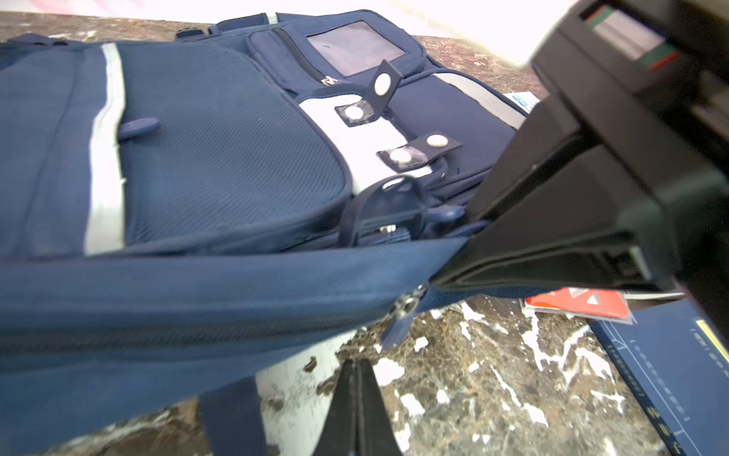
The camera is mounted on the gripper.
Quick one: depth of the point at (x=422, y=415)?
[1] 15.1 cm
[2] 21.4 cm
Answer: [1] 15.1 cm
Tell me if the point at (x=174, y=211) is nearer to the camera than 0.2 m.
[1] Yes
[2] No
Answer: [1] Yes
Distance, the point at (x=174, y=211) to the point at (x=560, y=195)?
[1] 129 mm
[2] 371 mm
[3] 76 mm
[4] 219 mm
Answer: [1] 129 mm
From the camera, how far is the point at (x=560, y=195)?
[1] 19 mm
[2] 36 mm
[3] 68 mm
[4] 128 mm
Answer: [3] 68 mm
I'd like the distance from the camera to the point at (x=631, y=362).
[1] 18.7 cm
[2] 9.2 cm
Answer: [1] 18.7 cm
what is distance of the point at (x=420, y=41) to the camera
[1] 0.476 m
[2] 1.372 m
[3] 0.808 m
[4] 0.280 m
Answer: [1] 0.476 m
